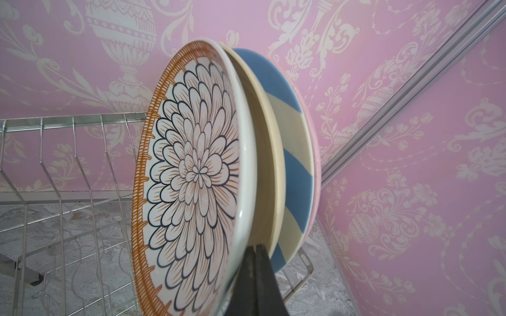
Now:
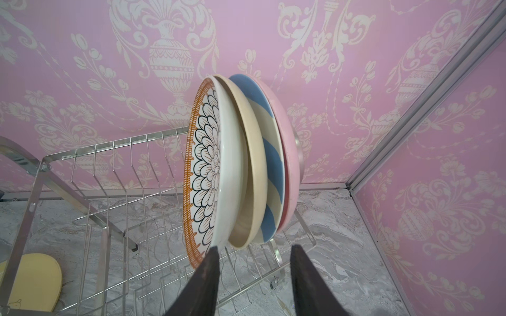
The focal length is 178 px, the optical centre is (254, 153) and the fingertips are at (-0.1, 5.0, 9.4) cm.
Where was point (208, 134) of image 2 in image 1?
[176, 127]
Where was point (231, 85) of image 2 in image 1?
[241, 61]
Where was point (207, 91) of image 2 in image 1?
[186, 64]
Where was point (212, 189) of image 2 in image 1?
[180, 202]
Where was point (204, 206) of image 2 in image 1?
[166, 226]
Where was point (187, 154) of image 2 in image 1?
[141, 152]
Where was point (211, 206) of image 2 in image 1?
[178, 226]
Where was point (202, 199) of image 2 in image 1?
[161, 215]
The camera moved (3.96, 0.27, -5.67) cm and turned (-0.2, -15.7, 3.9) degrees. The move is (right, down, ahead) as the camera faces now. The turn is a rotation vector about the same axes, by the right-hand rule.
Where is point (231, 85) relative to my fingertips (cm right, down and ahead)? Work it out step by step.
Match in image 1: (241, 61)
Lens distortion: small
With the camera's turn undone = (241, 61) rotated by (0.2, 15.7, -3.9) degrees = (284, 58)
Disparity in x = 284 - 231 = 53 px
Pixels from centre = 284 - 254 = 30 px
Depth = (focal length · move right - pixels from centre · move ahead) / disparity = (178 · 3.96 - 30 · (-5.67)) / 53 = (704.88 - (-170.1)) / 53 = 874.98 / 53 = 16.5 cm
Right of the camera ≈ -2.1 cm
Down from the camera ≈ -5.9 cm
Offset = (right, down, depth) - fingertips = (-2.1, -5.9, 16.5) - (-0.1, 5.0, 9.4) = (-2.0, -10.9, 7.1) cm
Would closing now pinch that exact spot? no
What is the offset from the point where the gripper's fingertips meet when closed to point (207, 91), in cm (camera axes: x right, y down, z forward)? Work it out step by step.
Match in image 1: (186, 64)
Lens distortion: small
With the camera's turn undone = (186, 64) rotated by (0.2, 15.7, -3.9) degrees = (232, 72)
Disparity in x = 232 - 207 = 25 px
Pixels from centre = 232 - 254 = -22 px
Depth = (focal length · move right - pixels from centre · move ahead) / disparity = (178 · 3.96 - (-22) · (-5.67)) / 25 = (704.88 - 124.74) / 25 = 580.14 / 25 = 23.2 cm
Right of the camera ≈ -6.1 cm
Down from the camera ≈ -7.7 cm
Offset = (right, down, depth) - fingertips = (-6.1, -7.7, 23.2) - (-0.1, 5.0, 9.4) = (-6.0, -12.7, 13.8) cm
Would closing now pinch that exact spot? no
